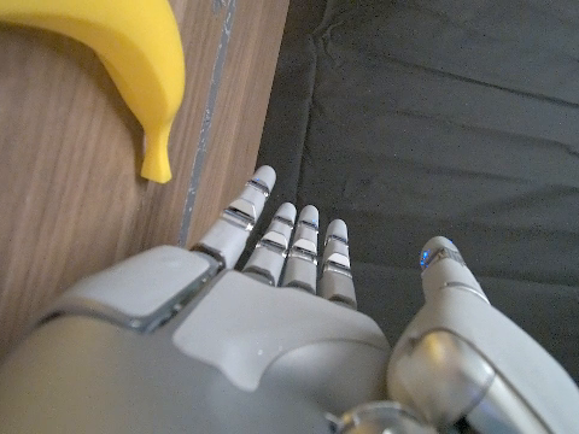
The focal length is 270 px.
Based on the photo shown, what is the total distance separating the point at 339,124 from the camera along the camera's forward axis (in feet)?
1.714

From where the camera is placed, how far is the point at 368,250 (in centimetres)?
52.1

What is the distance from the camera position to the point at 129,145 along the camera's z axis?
0.538 feet

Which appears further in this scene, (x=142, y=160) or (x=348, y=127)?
(x=348, y=127)

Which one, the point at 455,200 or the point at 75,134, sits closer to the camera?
the point at 75,134

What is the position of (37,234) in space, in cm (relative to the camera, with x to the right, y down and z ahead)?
(-9.9, 0.7, 12.1)

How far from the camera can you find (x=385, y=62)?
521 mm

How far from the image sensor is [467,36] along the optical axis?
1.700 feet

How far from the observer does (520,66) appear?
1.689 feet

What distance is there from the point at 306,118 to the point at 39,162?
17.97 inches

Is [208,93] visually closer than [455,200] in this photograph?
Yes

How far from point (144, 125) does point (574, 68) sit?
0.813 m

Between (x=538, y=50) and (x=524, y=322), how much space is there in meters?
0.537

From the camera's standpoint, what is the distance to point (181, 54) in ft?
0.455

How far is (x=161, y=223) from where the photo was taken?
8.43 inches

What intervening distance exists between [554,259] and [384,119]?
1.536 ft

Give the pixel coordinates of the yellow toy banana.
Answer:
(112, 54)

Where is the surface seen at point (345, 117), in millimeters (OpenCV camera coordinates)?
(113, -180, 522)
